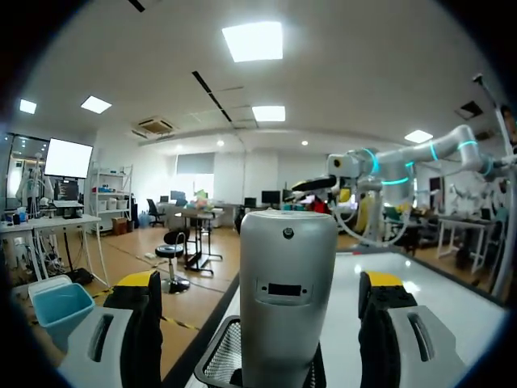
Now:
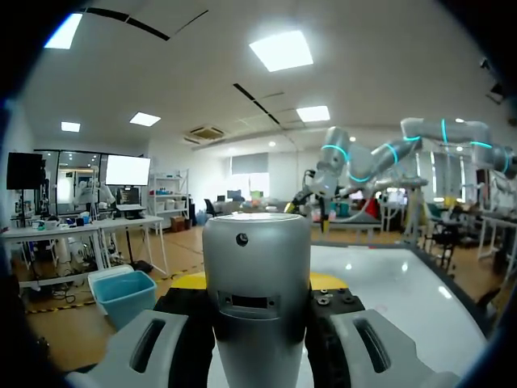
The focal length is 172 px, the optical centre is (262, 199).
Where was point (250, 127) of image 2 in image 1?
[201, 123]
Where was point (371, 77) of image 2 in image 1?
[339, 81]
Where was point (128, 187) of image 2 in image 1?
[66, 180]
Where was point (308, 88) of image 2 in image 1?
[270, 85]
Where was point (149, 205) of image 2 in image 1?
[91, 204]
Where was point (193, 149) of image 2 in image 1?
[140, 144]
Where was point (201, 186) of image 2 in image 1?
[144, 185]
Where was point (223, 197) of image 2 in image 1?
[166, 198]
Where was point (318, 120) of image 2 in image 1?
[272, 121]
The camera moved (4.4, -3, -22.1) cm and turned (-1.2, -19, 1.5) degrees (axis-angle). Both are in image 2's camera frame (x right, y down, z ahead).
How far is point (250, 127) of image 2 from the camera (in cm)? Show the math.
Same point in image 1: (201, 123)
Lens distortion: too large to triangulate
Estimated depth: about 392.9 cm
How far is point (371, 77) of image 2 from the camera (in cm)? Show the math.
Same point in image 1: (339, 81)
Lens distortion: too large to triangulate
Estimated depth: about 155.7 cm
